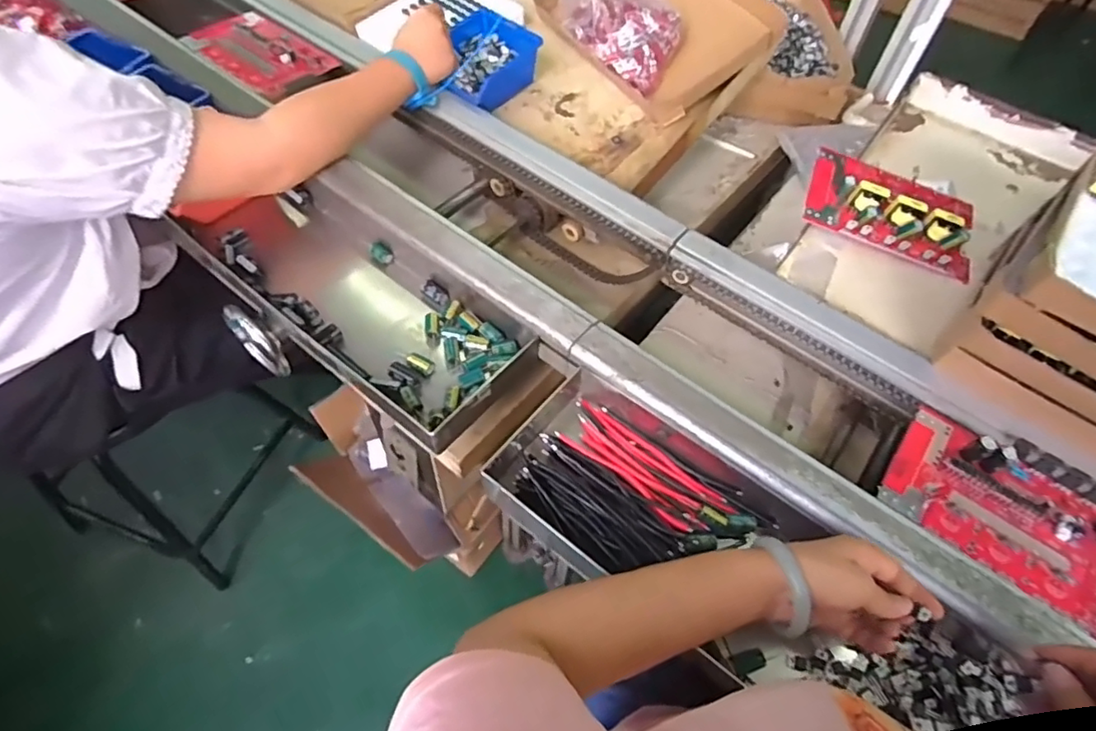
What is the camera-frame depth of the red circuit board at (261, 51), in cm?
83.4
